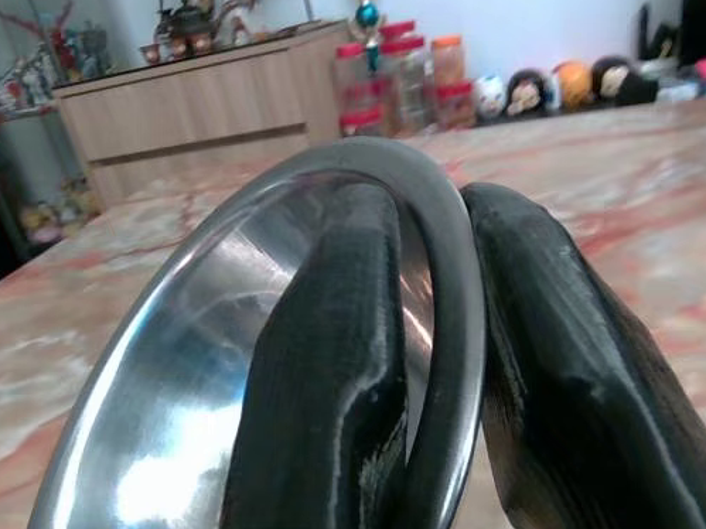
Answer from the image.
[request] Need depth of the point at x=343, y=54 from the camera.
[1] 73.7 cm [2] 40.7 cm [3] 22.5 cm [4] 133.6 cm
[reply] 4
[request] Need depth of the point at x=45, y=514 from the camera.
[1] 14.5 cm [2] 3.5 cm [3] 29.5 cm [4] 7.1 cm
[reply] 1
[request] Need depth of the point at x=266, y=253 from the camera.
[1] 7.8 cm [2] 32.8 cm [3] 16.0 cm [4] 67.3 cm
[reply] 3
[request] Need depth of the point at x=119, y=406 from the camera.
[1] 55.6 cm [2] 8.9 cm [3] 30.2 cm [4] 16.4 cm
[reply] 4
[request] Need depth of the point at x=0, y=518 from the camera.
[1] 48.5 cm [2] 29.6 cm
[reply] 2
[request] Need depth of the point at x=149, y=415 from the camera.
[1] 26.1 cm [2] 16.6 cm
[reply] 2
